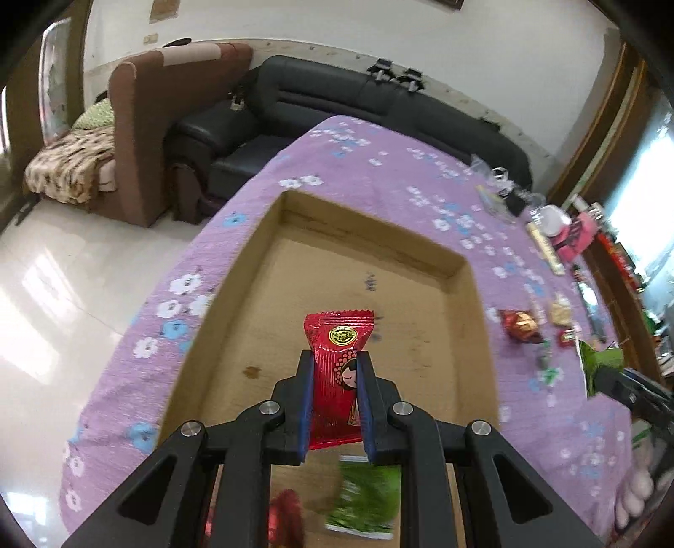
Operator: How far does the camera sit from the open cardboard box at (371, 236)?
Robot: about 25.2 cm
Operator: Given 80 cm, is the black sofa at (379, 110) nearer the camera than that? (yes/no)
Robot: no
Operator: Please report the distance between the lens and the red snack packet at (338, 371).
Robot: about 11.0 cm
Operator: Please report the distance between the lens and the green packet at (367, 502).
Robot: about 10.8 cm
Operator: Length of the straight line joining pixel (512, 272) and the red snack packet at (338, 371)?
Robot: about 36.6 cm
Operator: Pixel (155, 339) vs pixel (218, 243), which is nearer the lens?
Robot: pixel (155, 339)
